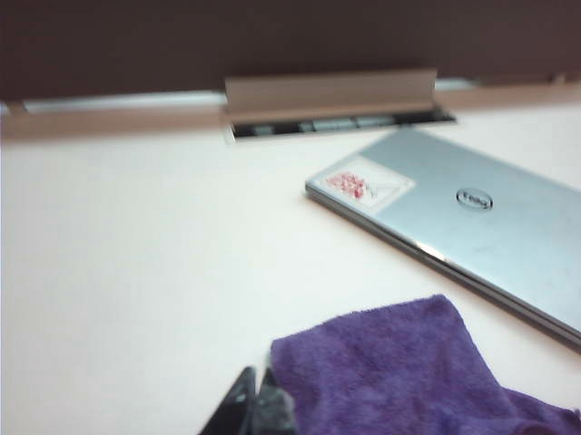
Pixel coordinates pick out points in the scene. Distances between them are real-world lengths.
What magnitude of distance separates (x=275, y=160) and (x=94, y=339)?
12.69 inches

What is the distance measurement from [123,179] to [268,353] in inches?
12.22

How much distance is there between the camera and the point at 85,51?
605mm

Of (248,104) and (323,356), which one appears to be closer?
(323,356)

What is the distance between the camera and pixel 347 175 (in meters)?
0.51

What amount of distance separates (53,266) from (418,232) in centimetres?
35.9

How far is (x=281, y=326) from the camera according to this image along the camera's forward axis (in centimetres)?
34.9

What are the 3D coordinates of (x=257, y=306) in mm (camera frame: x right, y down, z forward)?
(-36, 78, 364)

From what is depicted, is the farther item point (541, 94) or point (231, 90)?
point (541, 94)

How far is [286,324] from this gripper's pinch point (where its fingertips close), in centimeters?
26.1

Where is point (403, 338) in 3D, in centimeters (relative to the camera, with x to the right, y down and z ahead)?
(7.6, 8.6, 29.6)

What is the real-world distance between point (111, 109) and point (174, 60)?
135mm

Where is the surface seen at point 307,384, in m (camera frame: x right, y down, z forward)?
(0.006, 0.111, 0.276)

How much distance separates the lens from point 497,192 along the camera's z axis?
491mm

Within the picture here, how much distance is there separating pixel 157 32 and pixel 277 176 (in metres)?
0.29

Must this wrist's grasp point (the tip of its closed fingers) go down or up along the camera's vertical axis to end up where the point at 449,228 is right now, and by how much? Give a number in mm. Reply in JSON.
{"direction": "up", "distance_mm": 27}

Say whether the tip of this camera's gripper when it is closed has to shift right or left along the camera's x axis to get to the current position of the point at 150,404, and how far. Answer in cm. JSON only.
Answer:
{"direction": "left", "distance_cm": 9.5}

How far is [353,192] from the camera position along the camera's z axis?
0.48 metres

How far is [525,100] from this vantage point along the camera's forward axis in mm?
784

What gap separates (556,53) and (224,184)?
0.71 m

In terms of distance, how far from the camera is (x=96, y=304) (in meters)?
0.36

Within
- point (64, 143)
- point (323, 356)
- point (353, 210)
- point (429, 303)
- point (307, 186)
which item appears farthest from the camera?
point (64, 143)

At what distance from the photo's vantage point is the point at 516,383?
31.7cm

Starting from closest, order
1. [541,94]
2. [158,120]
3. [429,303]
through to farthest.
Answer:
[429,303], [158,120], [541,94]

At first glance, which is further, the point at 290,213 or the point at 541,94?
the point at 541,94

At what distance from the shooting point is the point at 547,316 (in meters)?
0.35

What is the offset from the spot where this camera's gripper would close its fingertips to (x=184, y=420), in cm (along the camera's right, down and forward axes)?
(-6.8, 10.1, 18.9)
